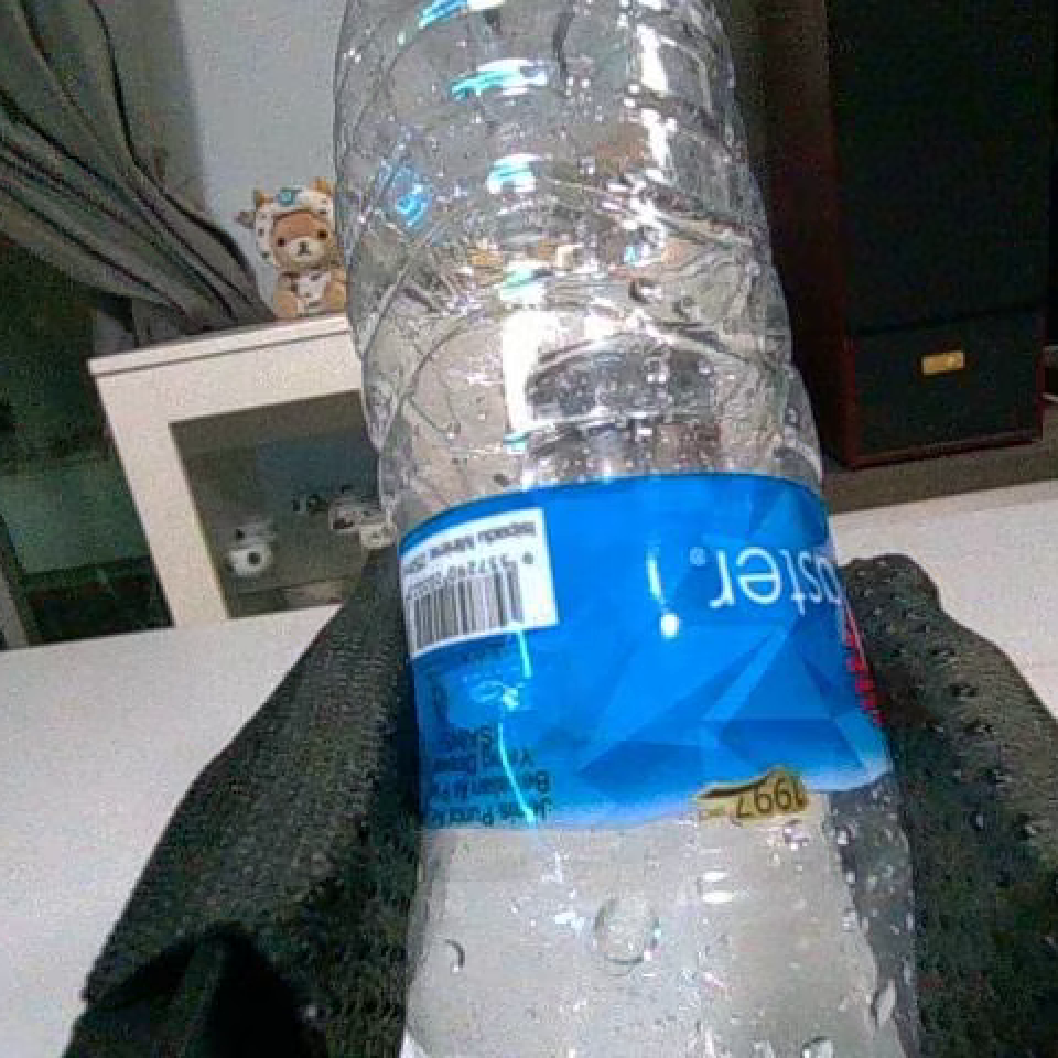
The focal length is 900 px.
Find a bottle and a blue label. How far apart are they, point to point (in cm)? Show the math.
Bottle: at (668, 871), depth ≈ 6.8 cm
Blue label: at (633, 644), depth ≈ 6.8 cm
Gap across the image ≈ 1.7 cm
Depth gap = 6.8 - 6.8 = 0.0 cm
Straight-line distance = sqrt(gap across the image^2 + depth gap^2) = sqrt(1.7^2 + 0.0^2) = 1.7 cm
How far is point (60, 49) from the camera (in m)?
1.049
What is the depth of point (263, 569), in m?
1.020
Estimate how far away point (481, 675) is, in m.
0.070
